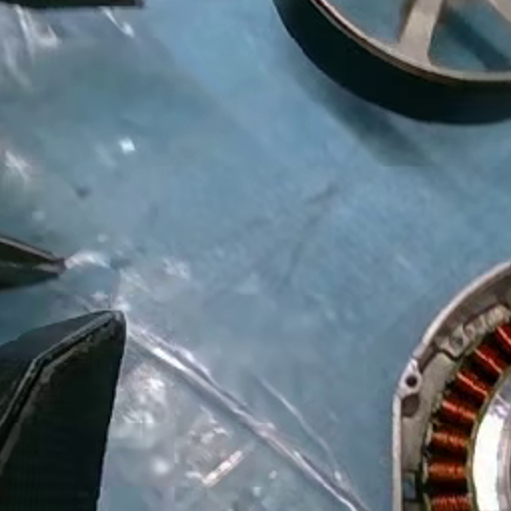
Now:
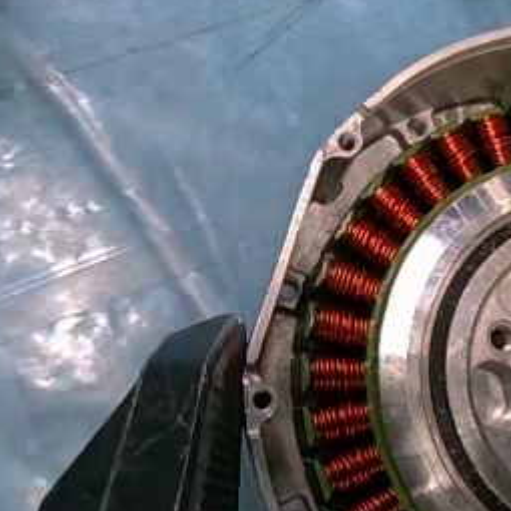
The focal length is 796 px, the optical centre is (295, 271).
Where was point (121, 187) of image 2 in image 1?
[230, 407]
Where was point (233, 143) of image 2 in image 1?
[295, 347]
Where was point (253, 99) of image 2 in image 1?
[298, 309]
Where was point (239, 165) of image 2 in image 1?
[305, 361]
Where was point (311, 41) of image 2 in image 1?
[324, 251]
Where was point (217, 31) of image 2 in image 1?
[257, 269]
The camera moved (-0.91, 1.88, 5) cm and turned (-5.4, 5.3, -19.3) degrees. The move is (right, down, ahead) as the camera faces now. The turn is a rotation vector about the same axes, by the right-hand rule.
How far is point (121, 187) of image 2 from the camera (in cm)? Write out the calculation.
Match in image 1: (230, 407)
Lens distortion: small
Without the rotation = (230, 407) rotated by (5.4, -5.3, 19.3) degrees = (128, 292)
Disparity in y = 292 − 187 = 105 px
Pixels from centre = 292 − 271 = 21 px
Depth = (focal length × move down − pixels from centre × move ahead) ÷ disparity = (796 × 1.88 − 21 × 5) ÷ 105 = (1496.48 − 105) ÷ 105 = 1391.48 ÷ 105 = 13.3 cm
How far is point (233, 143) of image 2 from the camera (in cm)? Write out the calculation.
Match in image 1: (295, 347)
Lens distortion: small
Without the rotation = (295, 347) rotated by (5.4, -5.3, 19.3) degrees = (210, 257)
Disparity in y = 257 − 143 = 114 px
Pixels from centre = 257 − 271 = -14 px
Depth = (focal length × move down − pixels from centre × move ahead) ÷ disparity = (796 × 1.88 − (-14) × 5) ÷ 114 = (1496.48 − (-70)) ÷ 114 = 1566.48 ÷ 114 = 13.7 cm
